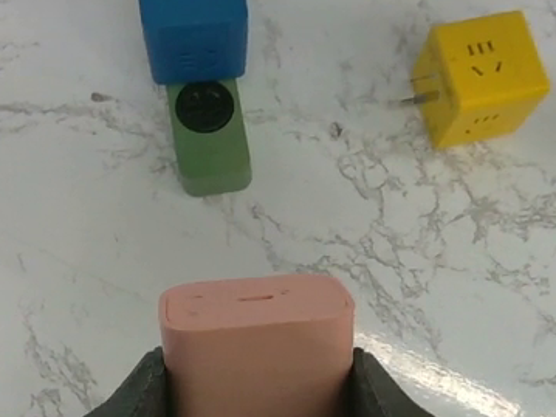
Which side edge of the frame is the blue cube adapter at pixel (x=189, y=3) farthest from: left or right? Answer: right
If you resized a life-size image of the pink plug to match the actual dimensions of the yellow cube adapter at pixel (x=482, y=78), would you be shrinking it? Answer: no
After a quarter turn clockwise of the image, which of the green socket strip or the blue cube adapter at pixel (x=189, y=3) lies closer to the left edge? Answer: the green socket strip
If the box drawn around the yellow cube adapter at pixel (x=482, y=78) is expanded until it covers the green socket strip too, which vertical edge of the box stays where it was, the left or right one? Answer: right
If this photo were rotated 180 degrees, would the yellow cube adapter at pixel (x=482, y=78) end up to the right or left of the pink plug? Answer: left
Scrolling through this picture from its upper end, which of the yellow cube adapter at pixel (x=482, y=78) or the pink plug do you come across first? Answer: the yellow cube adapter
